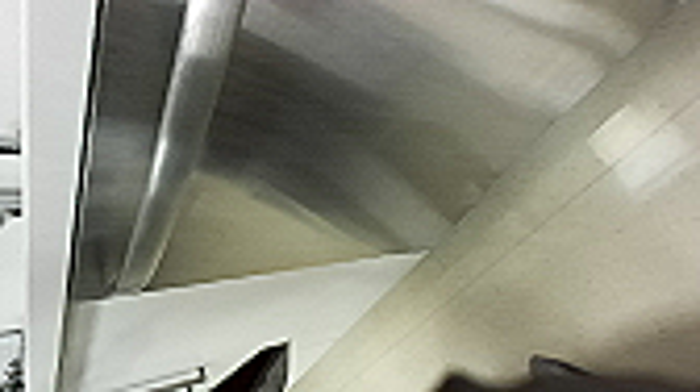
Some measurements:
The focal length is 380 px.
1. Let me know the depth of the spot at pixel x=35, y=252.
36.0 centimetres
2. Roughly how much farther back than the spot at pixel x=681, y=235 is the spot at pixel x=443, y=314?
35.4 centimetres
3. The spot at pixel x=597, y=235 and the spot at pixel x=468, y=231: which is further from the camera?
The spot at pixel x=468, y=231
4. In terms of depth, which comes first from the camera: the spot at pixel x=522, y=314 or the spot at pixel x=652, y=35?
The spot at pixel x=652, y=35
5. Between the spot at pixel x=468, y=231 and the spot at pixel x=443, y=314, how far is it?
24.0 centimetres
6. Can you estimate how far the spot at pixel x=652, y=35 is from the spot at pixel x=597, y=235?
38.0 centimetres
